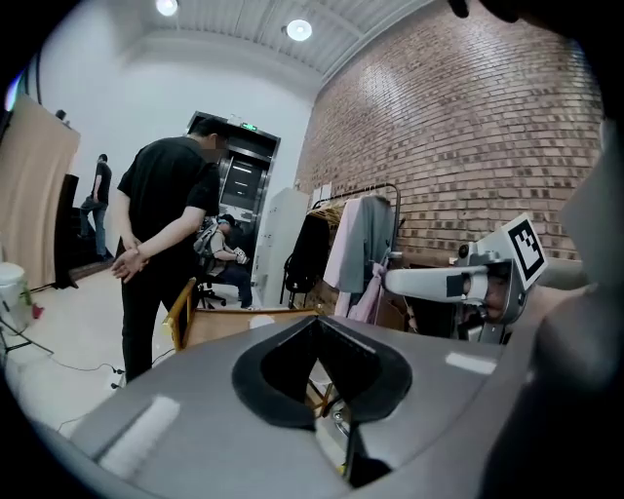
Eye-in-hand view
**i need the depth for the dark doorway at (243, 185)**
In camera coordinates, the dark doorway at (243, 185) has a depth of 273.8cm.

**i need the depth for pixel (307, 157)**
In camera coordinates, pixel (307, 157) has a depth of 269.3cm.

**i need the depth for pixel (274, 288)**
In camera coordinates, pixel (274, 288) has a depth of 211.3cm.

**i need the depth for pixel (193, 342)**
In camera coordinates, pixel (193, 342) has a depth of 34.9cm.

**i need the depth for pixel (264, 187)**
In camera coordinates, pixel (264, 187) has a depth of 282.4cm.

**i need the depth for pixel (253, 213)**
In camera coordinates, pixel (253, 213) has a depth of 289.6cm.

